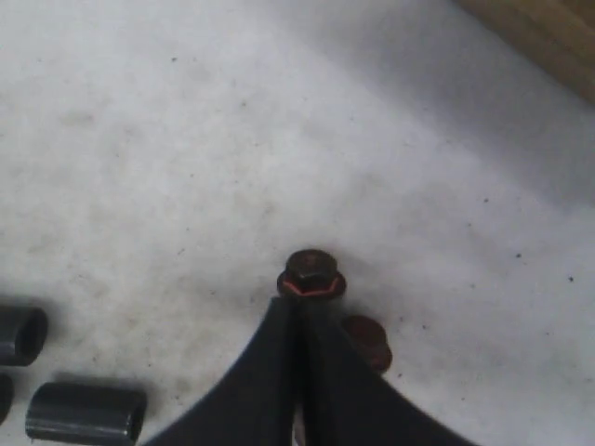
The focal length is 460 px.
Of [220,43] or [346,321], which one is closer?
[220,43]

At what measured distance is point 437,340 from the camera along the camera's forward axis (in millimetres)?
155

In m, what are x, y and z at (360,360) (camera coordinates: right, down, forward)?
(0.012, 0.030, 0.085)

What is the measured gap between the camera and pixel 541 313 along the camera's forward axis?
15.1 centimetres

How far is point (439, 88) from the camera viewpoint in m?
0.128

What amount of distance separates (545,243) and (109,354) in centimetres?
14.8

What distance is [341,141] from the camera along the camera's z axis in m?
0.133

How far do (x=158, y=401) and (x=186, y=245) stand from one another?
6.3cm

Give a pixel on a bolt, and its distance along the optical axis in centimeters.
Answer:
(311,274), 13.5 centimeters

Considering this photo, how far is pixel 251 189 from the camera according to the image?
138 millimetres

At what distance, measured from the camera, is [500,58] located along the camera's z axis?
125 millimetres

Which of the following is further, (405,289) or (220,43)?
(405,289)

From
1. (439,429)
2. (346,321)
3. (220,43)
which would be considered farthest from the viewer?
(346,321)

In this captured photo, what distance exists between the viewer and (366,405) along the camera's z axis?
0.070m

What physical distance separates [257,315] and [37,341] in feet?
0.235

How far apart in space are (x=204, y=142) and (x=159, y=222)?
0.098 feet

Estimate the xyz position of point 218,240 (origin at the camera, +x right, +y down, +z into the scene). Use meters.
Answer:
(-0.025, 0.012, 0.144)

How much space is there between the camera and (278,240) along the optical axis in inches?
5.67
